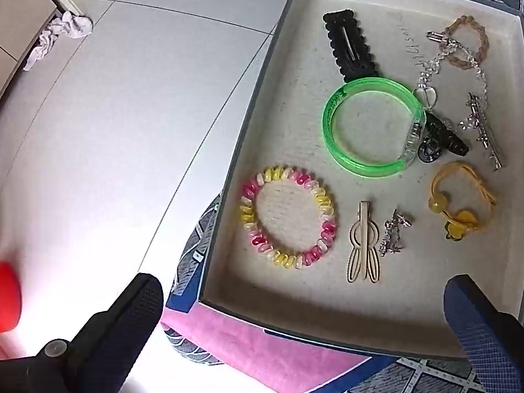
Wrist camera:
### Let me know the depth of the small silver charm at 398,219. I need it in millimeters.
Maybe 228 millimeters.

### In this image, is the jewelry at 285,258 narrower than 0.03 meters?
Nope.

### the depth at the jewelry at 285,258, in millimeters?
About 224 millimeters.

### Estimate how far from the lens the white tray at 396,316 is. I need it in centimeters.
Depth: 21.4 centimeters.

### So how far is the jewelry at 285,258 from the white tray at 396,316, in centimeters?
About 8.6 centimeters.

